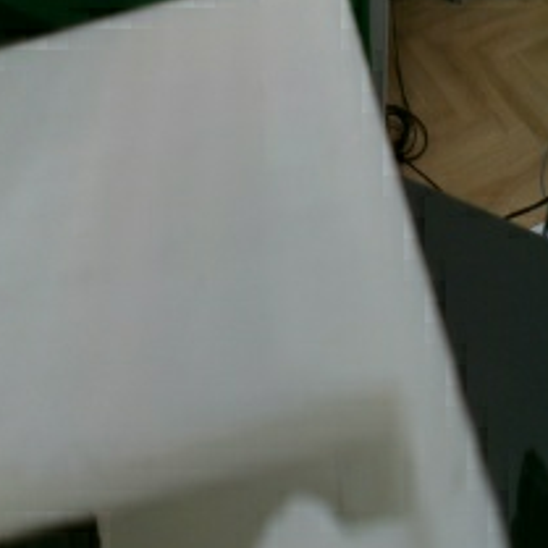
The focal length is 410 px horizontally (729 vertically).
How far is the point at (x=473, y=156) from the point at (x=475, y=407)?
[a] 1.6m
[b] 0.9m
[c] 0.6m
a
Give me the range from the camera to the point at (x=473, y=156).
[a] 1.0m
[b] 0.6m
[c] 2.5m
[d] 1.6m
d
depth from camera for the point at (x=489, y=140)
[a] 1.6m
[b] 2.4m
a
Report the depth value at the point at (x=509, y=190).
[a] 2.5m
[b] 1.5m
b
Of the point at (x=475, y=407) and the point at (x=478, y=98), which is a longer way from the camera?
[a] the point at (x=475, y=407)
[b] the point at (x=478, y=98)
b
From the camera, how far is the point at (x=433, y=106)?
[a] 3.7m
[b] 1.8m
b
